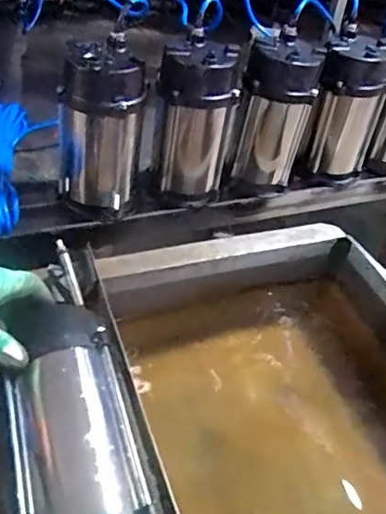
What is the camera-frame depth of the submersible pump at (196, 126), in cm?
89.4
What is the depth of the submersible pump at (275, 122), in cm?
94.1
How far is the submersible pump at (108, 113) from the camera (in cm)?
83.1
